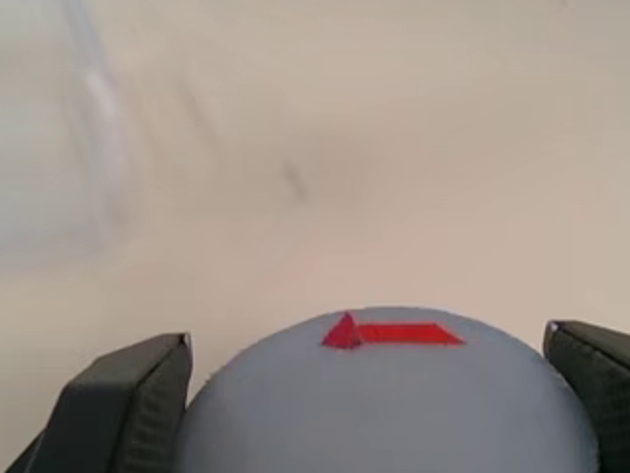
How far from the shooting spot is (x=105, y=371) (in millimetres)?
82

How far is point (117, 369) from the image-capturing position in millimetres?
83

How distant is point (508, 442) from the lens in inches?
3.12

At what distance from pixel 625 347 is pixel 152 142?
0.539ft

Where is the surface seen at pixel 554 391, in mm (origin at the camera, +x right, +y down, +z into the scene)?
(28, 18, 88)

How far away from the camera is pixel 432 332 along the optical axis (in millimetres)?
98

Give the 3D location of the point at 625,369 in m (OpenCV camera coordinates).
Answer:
(0.032, 0.014, 0.079)

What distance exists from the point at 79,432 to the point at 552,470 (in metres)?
0.047

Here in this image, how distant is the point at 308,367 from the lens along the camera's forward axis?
0.092 metres

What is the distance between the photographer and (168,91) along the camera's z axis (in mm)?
245

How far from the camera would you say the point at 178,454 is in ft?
0.276

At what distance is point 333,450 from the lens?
0.079 m

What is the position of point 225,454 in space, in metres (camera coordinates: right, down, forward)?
(-0.010, 0.024, 0.082)

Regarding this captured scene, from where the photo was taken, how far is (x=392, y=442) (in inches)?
3.12
